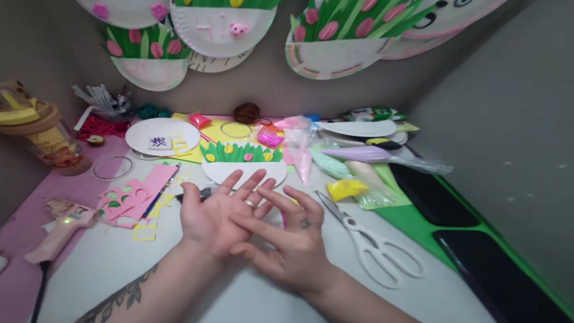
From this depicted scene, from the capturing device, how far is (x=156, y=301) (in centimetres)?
17.3

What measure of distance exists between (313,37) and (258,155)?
0.942 feet

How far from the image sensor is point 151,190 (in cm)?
32.2

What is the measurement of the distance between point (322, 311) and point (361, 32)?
527 mm

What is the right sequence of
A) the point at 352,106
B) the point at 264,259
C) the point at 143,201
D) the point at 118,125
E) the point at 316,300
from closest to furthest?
the point at 264,259
the point at 316,300
the point at 143,201
the point at 118,125
the point at 352,106

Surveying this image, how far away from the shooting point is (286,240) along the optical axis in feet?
0.74

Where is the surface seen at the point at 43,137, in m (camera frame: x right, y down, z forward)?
(-0.357, -0.052, 0.219)

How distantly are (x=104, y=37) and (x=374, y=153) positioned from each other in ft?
2.00

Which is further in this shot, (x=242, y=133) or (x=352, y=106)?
(x=352, y=106)

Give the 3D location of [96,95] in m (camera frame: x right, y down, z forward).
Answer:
(-0.392, -0.196, 0.353)

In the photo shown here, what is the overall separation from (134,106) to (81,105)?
12.6 centimetres

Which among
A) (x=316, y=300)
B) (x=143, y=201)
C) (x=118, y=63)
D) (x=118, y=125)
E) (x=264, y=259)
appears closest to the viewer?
(x=264, y=259)

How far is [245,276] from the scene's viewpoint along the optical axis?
0.916 ft

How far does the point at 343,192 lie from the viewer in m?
0.43

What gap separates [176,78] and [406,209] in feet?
1.81

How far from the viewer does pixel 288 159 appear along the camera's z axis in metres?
0.49

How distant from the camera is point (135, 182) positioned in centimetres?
32.7

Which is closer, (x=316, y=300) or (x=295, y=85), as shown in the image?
(x=316, y=300)

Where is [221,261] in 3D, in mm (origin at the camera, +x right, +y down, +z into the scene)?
(-69, 150, 228)

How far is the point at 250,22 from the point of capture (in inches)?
14.54

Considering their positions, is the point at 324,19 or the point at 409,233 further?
the point at 409,233

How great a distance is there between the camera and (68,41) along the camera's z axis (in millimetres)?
344

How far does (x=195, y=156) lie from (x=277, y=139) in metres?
0.19
